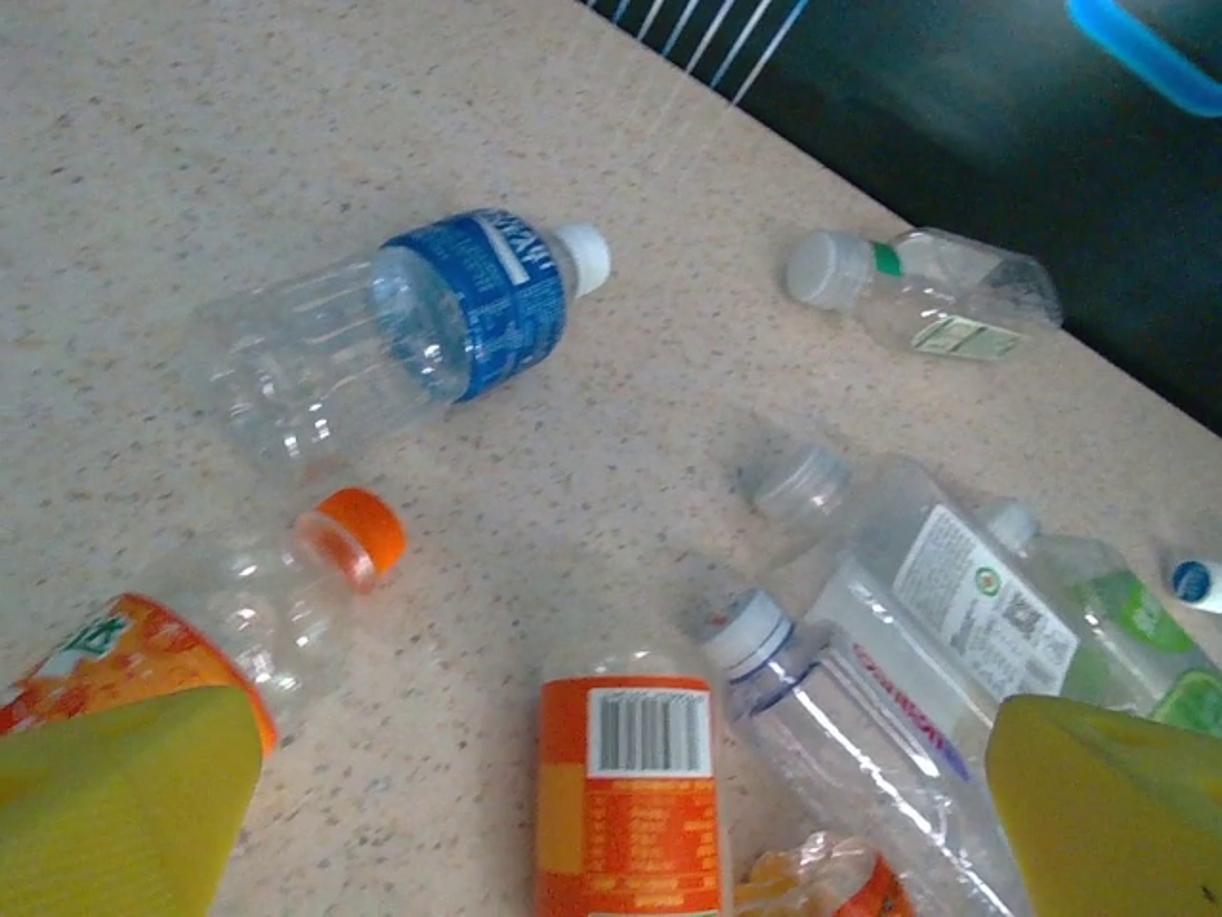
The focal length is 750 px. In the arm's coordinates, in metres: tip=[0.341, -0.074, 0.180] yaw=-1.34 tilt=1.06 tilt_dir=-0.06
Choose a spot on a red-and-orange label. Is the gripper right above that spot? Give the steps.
Red-and-orange label: pixel (625, 845)
Going straight down, the gripper lands at: (371, 815)
Error right in the picture ≈ 0.058 m
Error up in the picture ≈ -0.007 m
Picture right, in the arm's axes = (cos(yaw), sin(yaw)) = (cos(-1.34), sin(-1.34)) = (0.229, -0.973)
Picture up, in the arm's axes = (-sin(yaw), cos(yaw)) = (0.973, 0.229)
Move = error right × picture right + error up × picture up = 0.058 × (0.229, -0.973) + (-0.007) × (0.973, 0.229) = (0.006, -0.058) m
Goal = tip + move = (0.341, -0.074) + (0.006, -0.058) = (0.347, -0.132) m
Length of the move = √(0.006² + (-0.058)²) = 0.058 m
Lined up (within 0.02 m)? 0.058 ≥ 0.02, so no
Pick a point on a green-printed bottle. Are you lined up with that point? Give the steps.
Green-printed bottle: pixel (1138, 663)
Going straight down, the gripper lands at: (371, 815)
Error right in the picture ≈ 0.314 m
Error up in the picture ≈ 0.071 m
Picture right, in the arm's axes = (cos(yaw), sin(yaw)) = (cos(-1.34), sin(-1.34)) = (0.229, -0.973)
Picture up, in the arm's axes = (-sin(yaw), cos(yaw)) = (0.973, 0.229)
Move = error right × picture right + error up × picture up = 0.314 × (0.229, -0.973) + 0.071 × (0.973, 0.229) = (0.141, -0.289) m
Goal = tip + move = (0.341, -0.074) + (0.141, -0.289) = (0.482, -0.363) m
Length of the move = √(0.141² + (-0.289)²) = 0.322 m
Lined up (within 0.02 m)? 0.322 ≥ 0.02, so no
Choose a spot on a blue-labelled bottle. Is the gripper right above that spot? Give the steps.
Blue-labelled bottle: pixel (325, 362)
Going straight down, the gripper lands at: (371, 815)
Error right in the picture ≈ -0.044 m
Error up in the picture ≈ 0.117 m
Picture right, in the arm's axes = (cos(yaw), sin(yaw)) = (cos(-1.34), sin(-1.34)) = (0.229, -0.973)
Picture up, in the arm's axes = (-sin(yaw), cos(yaw)) = (0.973, 0.229)
Move = error right × picture right + error up × picture up = -0.044 × (0.229, -0.973) + 0.117 × (0.973, 0.229) = (0.104, 0.070) m
Goal = tip + move = (0.341, -0.074) + (0.104, 0.070) = (0.445, -0.004) m
Length of the move = √(0.104² + 0.070²) = 0.125 m
Lined up (within 0.02 m)? 0.125 ≥ 0.02, so no
